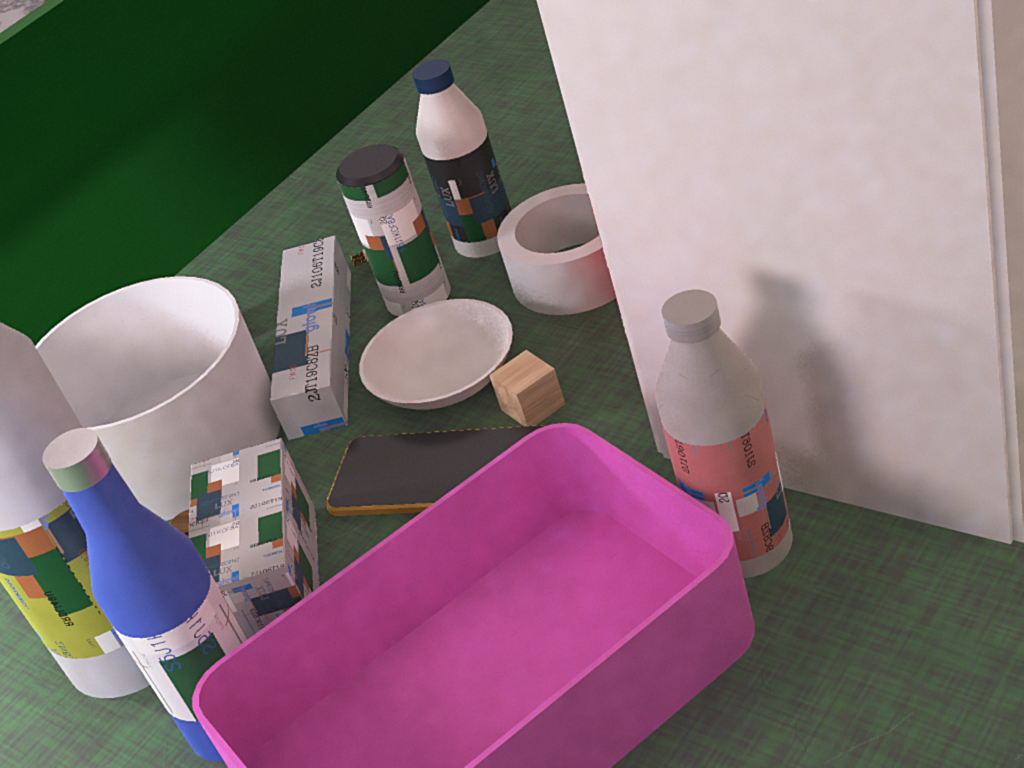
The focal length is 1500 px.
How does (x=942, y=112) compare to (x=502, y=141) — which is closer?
(x=942, y=112)

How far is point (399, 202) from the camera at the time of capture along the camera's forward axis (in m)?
1.11

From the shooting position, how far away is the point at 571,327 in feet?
3.68

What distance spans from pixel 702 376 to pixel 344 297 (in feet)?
1.53

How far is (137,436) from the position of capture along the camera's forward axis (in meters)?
1.02

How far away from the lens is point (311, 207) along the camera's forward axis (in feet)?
4.44

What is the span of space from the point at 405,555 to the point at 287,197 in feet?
1.88

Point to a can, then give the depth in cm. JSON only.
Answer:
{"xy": [392, 228], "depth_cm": 112.4}

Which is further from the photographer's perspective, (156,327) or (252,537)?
(156,327)

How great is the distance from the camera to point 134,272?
146.7 cm

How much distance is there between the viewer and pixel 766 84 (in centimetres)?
74.0

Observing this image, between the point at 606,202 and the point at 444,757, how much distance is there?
32.8 centimetres

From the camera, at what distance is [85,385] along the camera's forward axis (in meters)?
1.16

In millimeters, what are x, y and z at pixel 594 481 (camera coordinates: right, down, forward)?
(52, 61, 944)

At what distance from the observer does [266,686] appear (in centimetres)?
87.2

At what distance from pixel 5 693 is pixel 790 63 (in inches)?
25.25

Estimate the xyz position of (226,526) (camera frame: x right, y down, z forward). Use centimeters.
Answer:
(-18.0, 9.0, 94.5)

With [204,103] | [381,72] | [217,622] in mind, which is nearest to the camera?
[217,622]
